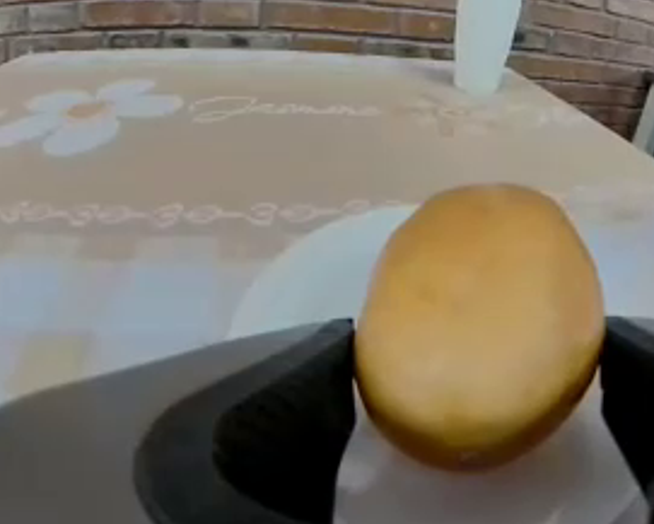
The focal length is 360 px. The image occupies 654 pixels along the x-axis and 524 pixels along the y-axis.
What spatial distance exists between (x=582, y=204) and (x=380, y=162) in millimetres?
144

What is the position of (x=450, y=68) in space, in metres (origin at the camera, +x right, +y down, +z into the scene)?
(0.164, -0.277, 0.459)

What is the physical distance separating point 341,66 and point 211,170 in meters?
0.289

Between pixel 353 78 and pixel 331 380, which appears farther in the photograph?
pixel 353 78

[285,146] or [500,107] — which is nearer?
[285,146]

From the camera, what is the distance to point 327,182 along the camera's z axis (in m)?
0.233

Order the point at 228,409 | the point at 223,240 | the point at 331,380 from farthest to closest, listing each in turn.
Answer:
the point at 223,240
the point at 331,380
the point at 228,409

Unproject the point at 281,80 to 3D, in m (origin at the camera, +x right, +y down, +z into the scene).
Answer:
(-0.062, -0.195, 0.392)

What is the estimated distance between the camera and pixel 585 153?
0.252 meters

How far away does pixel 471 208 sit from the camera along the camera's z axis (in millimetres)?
85

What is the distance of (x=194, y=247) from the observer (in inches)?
7.63

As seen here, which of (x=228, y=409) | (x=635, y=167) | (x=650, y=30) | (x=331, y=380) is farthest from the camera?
(x=650, y=30)

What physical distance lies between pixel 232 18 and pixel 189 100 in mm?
375

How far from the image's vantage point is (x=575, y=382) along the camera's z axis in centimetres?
7.0

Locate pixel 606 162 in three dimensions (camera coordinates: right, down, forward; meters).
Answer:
(0.230, -0.072, 0.236)

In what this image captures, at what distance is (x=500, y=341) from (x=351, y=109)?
0.302 m

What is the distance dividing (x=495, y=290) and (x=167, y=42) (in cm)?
76.3

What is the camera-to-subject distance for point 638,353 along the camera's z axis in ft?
0.198

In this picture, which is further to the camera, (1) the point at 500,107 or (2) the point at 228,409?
(1) the point at 500,107

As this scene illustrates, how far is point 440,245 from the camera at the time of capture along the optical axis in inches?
3.25

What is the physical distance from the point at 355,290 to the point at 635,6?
3.157 ft

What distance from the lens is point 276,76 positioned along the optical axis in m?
0.409

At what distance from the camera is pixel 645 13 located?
1.640ft
